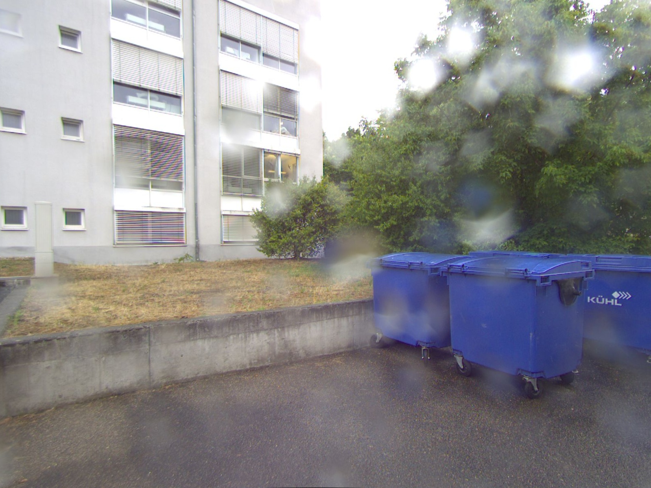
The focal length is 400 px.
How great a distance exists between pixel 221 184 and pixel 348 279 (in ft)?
37.4

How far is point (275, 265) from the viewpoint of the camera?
12.3 meters

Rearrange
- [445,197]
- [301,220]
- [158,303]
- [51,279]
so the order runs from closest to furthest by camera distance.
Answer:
[158,303]
[51,279]
[445,197]
[301,220]

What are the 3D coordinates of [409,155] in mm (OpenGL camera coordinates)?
(1914, 1944, -9272)

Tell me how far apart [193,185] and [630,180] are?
14633 millimetres

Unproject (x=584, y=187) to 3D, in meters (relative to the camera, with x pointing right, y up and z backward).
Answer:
(5.12, 1.07, -8.03)

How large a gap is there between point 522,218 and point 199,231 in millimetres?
12411

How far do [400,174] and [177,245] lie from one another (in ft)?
35.0

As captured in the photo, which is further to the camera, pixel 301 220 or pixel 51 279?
pixel 301 220

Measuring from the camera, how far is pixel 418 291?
498 cm

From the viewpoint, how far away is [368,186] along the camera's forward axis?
10801mm

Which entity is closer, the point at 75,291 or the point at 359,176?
the point at 75,291

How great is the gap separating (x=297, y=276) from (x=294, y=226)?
18.0ft

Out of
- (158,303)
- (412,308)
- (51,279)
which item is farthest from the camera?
(51,279)

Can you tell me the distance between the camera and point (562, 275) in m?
4.01

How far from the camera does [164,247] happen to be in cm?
1611

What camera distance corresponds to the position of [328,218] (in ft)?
50.1

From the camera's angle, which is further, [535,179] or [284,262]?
[284,262]

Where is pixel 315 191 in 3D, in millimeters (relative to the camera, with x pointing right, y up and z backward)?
(-376, 1817, -14511)

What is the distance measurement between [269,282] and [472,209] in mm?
4809

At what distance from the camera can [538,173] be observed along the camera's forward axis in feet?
27.9

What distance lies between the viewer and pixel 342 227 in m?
12.9

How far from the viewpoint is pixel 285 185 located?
1485cm
